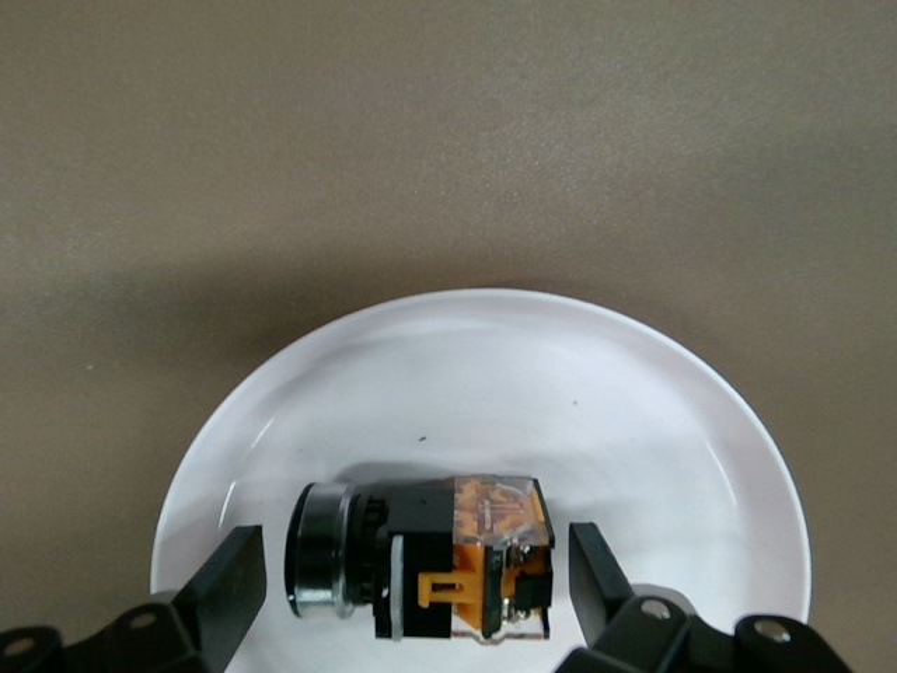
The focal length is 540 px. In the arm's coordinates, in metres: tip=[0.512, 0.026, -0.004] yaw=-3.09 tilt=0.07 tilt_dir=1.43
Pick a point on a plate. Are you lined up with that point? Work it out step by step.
Plate: pixel (552, 389)
Where the gripper would land: (415, 536)
Offset right in the image: about 0.039 m
Offset up in the image: about 0.046 m
Image right, in the arm's axes = (cos(yaw), sin(yaw)) = (cos(-3.09), sin(-3.09)) = (-0.999, -0.052)
Image up, in the arm's axes = (-sin(yaw), cos(yaw)) = (0.052, -0.999)
Move = offset right * image right + offset up * image up = 0.039 * (-0.999, -0.052) + 0.046 * (0.052, -0.999) = (-0.037, -0.048) m
New position = tip + move = (0.512, 0.026) + (-0.037, -0.048) = (0.475, -0.022) m
Length of the move = sqrt((-0.037)^2 + (-0.048)^2) = 0.061 m
Lined up (within 0.02 m)? 0.061 >= 0.02, so no
